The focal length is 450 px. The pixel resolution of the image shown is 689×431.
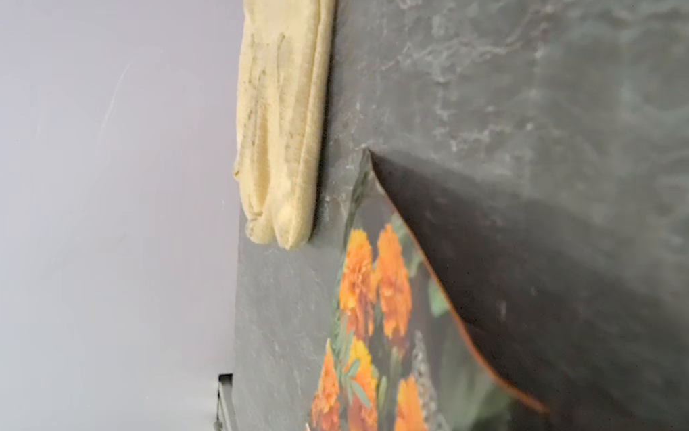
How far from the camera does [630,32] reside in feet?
0.193

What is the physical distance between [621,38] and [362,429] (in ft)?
0.303

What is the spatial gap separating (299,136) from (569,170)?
0.395 ft

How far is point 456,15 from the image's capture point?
97 millimetres

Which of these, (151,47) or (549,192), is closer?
(549,192)

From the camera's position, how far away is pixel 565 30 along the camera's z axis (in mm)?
69

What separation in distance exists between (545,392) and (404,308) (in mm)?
35

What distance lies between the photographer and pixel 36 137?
0.359m

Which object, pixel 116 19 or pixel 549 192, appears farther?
pixel 116 19

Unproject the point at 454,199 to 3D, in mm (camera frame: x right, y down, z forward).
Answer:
(24, -3, 94)

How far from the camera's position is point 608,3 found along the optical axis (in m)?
0.062

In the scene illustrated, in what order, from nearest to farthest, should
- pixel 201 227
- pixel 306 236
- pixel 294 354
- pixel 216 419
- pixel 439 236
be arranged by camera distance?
1. pixel 439 236
2. pixel 306 236
3. pixel 294 354
4. pixel 201 227
5. pixel 216 419

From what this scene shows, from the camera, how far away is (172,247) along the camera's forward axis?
40.9 centimetres

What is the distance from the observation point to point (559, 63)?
7.0 centimetres

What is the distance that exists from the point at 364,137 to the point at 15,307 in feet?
1.214

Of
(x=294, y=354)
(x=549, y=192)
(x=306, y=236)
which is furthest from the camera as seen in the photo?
(x=294, y=354)

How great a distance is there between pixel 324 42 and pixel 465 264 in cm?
10.4

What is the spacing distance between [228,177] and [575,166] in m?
0.363

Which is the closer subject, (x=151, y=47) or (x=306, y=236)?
(x=306, y=236)

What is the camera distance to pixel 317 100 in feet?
0.553

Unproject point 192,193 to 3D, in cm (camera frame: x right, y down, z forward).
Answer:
(-12.3, -1.5, 40.0)

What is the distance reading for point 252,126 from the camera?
0.245 metres

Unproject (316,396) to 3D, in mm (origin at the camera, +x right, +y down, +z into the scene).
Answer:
(-9, 58, 151)
